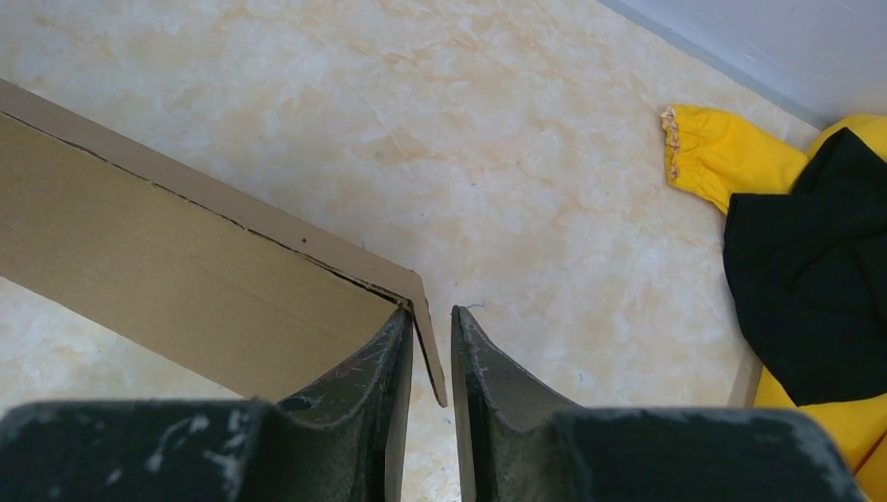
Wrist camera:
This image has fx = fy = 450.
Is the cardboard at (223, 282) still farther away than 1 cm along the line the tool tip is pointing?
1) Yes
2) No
1
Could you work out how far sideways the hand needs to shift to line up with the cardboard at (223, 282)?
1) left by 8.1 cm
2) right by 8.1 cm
1
